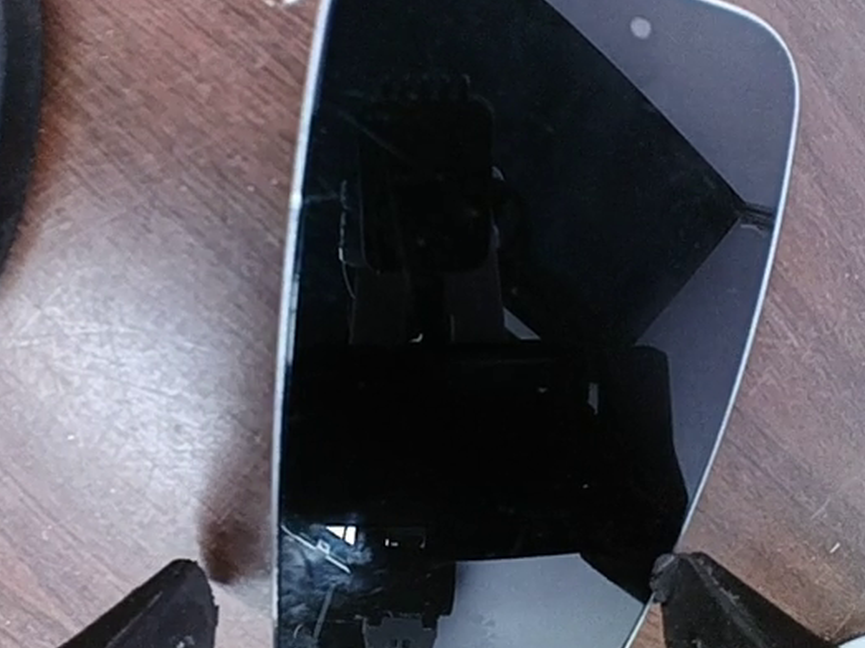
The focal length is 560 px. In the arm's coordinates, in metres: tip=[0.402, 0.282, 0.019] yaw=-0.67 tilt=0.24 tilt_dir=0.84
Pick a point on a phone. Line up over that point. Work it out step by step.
Phone: at (544, 156)
Spot straight below the gripper: (438, 584)
Error right in the image ≈ 0.018 m
Error up in the image ≈ 0.076 m
Image right, in the arm's axes = (cos(yaw), sin(yaw)) = (cos(-0.67), sin(-0.67)) = (0.784, -0.621)
Image up, in the arm's axes = (-sin(yaw), cos(yaw)) = (0.621, 0.784)
Move = error right · image right + error up · image up = 0.018 · (0.784, -0.621) + 0.076 · (0.621, 0.784) = (0.061, 0.048) m
Target = tip + move = (0.402, 0.282) + (0.061, 0.048) = (0.463, 0.330) m
Distance to move = √(0.061² + 0.048²) = 0.078 m
Lined up to begin with (within 0.02 m)? 0.078 ≥ 0.02, so no
